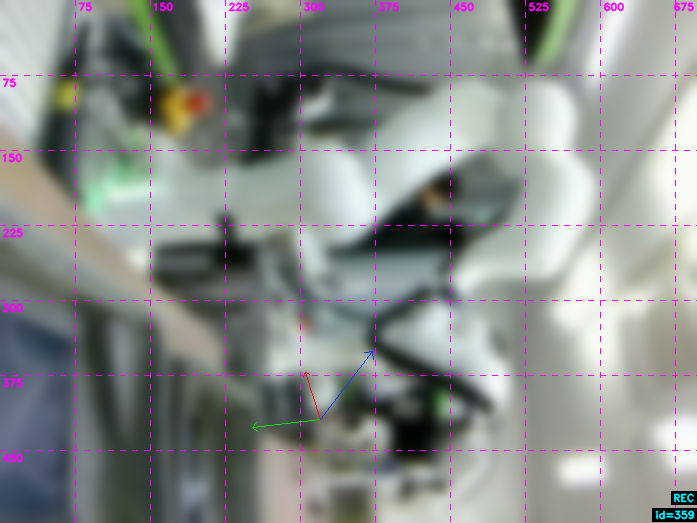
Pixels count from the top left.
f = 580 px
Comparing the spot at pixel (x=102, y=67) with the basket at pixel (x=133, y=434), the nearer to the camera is the basket at pixel (x=133, y=434).
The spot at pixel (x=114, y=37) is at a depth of 0.84 m.
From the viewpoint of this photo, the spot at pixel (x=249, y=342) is 1.81 m away.
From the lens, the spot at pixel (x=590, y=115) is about 3.52 m away.
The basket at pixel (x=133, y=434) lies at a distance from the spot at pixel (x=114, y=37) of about 0.65 m.
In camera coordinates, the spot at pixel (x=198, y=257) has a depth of 2.08 m.
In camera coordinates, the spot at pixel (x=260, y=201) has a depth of 0.81 m.
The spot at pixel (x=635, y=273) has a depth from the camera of 3.02 m.
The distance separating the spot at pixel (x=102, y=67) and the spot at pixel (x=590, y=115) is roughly 3.42 m.
